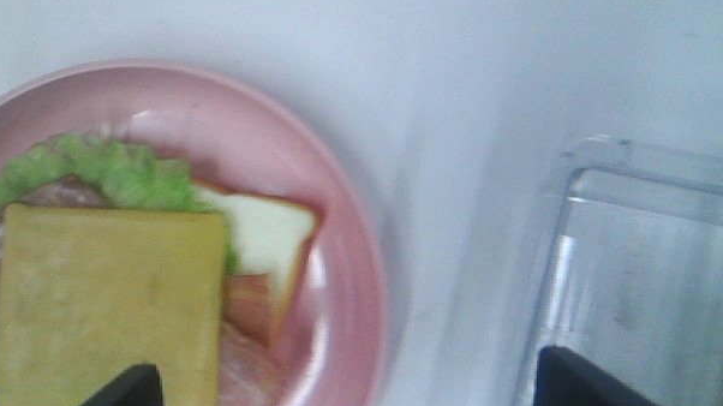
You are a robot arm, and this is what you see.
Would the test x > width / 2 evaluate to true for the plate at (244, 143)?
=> no
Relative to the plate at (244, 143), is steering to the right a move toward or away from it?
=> away from
